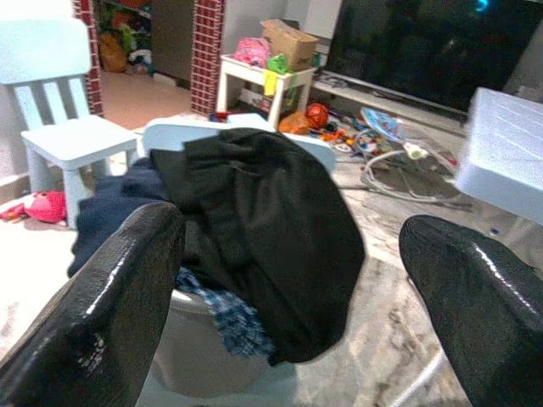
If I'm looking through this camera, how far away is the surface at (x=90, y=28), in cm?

132.7 cm

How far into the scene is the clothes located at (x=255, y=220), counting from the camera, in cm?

39.0 cm

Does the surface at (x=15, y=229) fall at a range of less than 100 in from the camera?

Yes

